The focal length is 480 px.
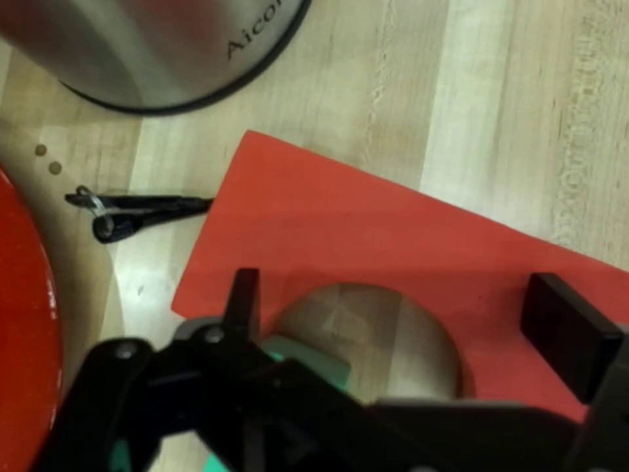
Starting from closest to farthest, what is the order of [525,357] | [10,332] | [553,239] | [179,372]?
[179,372], [525,357], [553,239], [10,332]

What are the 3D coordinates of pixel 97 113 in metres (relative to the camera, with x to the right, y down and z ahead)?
(-0.108, -0.061, 0.236)

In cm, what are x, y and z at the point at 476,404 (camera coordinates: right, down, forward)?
(3.2, 3.4, 9.7)

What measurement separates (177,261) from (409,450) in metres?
0.170

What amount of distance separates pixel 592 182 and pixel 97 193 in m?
0.220

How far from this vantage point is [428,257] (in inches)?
6.89

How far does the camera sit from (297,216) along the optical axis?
0.184 metres

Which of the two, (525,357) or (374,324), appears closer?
(525,357)

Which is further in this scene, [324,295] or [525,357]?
[324,295]

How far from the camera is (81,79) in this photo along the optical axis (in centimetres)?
19.9

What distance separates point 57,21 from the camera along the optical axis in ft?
0.510

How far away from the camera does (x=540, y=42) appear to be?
0.203 m

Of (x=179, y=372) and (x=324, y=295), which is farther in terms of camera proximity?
(x=324, y=295)

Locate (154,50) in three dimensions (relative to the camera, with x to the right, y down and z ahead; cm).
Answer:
(-6.1, -7.1, 18.1)

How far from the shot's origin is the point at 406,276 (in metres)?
0.177

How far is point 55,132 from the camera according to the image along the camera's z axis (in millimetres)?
239

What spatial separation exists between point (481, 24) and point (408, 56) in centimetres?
3.3

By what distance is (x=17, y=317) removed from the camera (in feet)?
0.703

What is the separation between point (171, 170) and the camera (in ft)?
0.743

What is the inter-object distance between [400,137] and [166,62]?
102 mm

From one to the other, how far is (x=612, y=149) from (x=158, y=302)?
0.669 ft

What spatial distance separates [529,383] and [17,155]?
25.5cm

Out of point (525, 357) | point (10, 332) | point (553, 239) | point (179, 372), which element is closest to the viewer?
point (179, 372)
